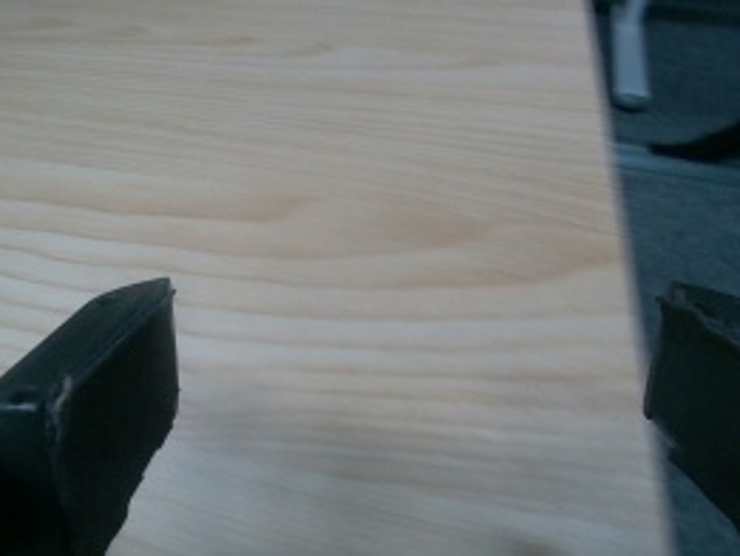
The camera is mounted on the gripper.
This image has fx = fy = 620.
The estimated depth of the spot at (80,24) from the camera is 27 centimeters.
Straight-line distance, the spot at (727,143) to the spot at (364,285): 121 centimeters.
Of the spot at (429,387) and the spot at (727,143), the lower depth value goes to the spot at (429,387).
